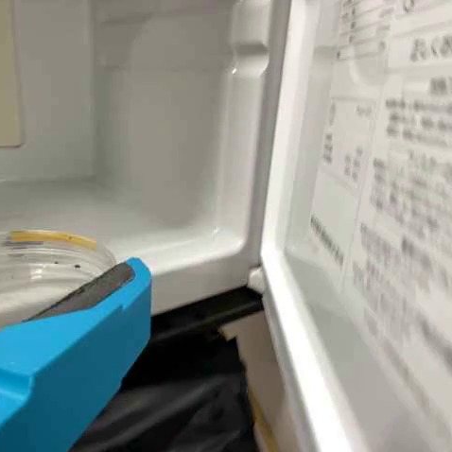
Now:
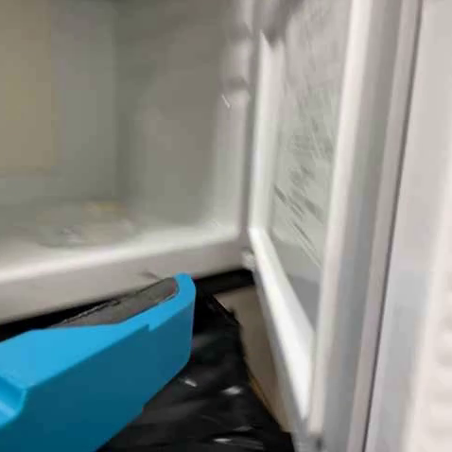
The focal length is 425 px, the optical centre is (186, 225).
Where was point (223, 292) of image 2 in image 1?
[228, 322]
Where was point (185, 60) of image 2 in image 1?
[182, 12]
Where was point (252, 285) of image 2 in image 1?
[260, 308]
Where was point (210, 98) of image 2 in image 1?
[213, 65]
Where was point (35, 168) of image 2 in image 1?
out of view
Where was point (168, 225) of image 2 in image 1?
[156, 227]
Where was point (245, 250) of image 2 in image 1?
[254, 267]
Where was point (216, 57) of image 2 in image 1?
[223, 9]
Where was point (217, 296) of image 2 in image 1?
[219, 326]
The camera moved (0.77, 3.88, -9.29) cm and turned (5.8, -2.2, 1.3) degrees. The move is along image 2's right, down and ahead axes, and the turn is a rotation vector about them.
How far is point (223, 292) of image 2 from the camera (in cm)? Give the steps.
Same point in image 1: (228, 322)
Lens distortion: small
Without the rotation = (228, 322) rotated by (-5.8, 2.2, -1.3) degrees = (249, 368)
Parallax in y = 368 - 292 = 76 px
Pixels from centre = 368 - 225 = 143 px
Depth = (focal length × move down - pixels from centre × move ahead) / parallax = (425 × 3.88 - 143 × (-9.29)) / 76 = (1649 - (-1328.47)) / 76 = 2977.47 / 76 = 39.2 cm
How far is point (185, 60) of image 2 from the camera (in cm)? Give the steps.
Same point in image 1: (182, 12)
Lens distortion: small
Without the rotation = (182, 12) rotated by (-5.8, 2.2, -1.3) degrees = (194, 63)
Parallax in x = 194 - 185 = 9 px, too small to triangulate
Depth by eye ≈ 45.5 cm
